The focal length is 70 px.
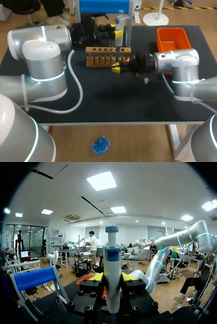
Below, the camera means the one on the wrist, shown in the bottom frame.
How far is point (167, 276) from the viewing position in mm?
1758

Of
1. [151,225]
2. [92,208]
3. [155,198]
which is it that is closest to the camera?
[155,198]

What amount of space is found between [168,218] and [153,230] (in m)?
1.755

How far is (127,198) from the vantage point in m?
1.927

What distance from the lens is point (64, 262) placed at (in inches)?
126.60

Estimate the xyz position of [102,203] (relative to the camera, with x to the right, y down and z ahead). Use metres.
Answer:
(-0.346, -1.634, 2.371)

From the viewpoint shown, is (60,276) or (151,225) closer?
(60,276)

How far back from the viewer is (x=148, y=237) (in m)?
4.628

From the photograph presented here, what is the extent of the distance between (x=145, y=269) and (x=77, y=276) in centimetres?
271.7

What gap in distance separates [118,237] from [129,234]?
776mm

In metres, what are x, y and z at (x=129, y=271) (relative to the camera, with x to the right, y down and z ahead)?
(0.613, 0.860, 2.348)

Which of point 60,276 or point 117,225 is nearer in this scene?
point 60,276

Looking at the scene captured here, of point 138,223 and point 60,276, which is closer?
point 60,276

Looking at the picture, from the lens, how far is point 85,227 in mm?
5839

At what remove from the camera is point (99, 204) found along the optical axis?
2.422 metres

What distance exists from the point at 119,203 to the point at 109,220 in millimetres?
1917

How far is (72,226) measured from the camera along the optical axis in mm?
4844

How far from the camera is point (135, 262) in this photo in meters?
1.594

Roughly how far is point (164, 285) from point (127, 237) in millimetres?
3948

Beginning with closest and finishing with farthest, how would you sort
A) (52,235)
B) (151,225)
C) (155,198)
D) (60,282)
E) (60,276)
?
(60,282)
(155,198)
(60,276)
(52,235)
(151,225)

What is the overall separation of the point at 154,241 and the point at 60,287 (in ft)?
5.638

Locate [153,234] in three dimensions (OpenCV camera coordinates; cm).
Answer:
(303.6, -88.0, 452.3)
